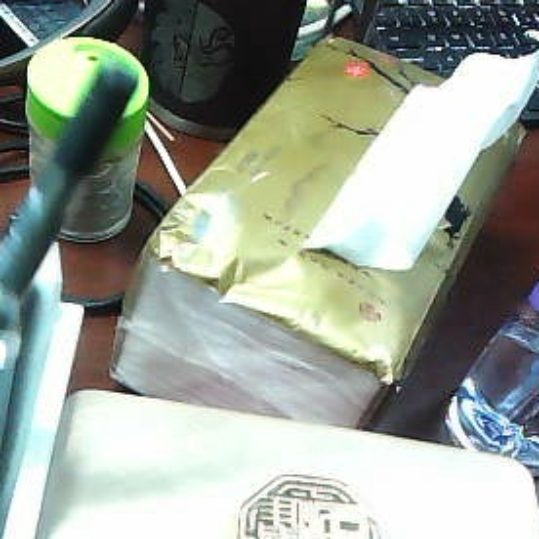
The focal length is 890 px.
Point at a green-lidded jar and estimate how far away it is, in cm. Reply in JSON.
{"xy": [65, 65], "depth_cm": 37.5}
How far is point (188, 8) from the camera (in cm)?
43.9
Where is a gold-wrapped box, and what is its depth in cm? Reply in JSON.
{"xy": [243, 319], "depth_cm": 31.6}
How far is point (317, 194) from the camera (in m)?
0.34
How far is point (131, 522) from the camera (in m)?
0.24
